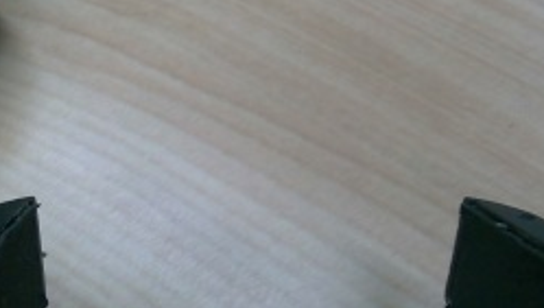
Along the viewing direction, how far away is pixel [16, 263]?
0.075m
Give me the depth of pixel [62, 101].
0.139m
Judging by depth only, is pixel [151, 49] nearer to the viewer than pixel [250, 210]? (Y/N)
N
Find out if pixel [280, 18] is farther than 0.07m from the camera
(Y/N)
Y
Please tell me whether pixel [237, 140] or pixel [525, 73] is farther from the camera.
Pixel [525, 73]
Any idea how far pixel [16, 263] is from pixel [280, 18]?
0.116m
